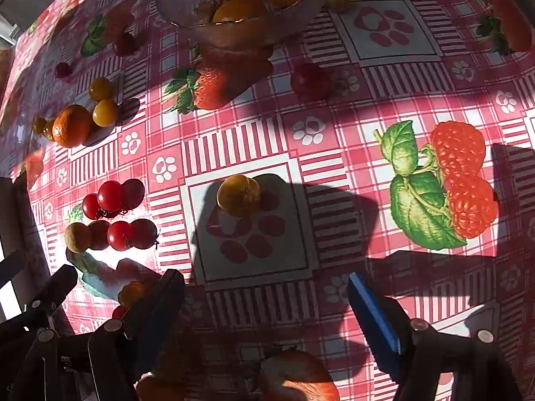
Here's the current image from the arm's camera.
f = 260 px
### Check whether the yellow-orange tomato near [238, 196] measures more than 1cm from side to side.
yep

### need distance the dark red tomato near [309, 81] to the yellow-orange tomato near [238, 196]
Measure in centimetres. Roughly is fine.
about 8cm

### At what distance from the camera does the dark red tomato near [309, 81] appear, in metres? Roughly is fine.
about 0.13m

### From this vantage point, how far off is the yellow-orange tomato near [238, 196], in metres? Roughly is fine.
about 0.13m

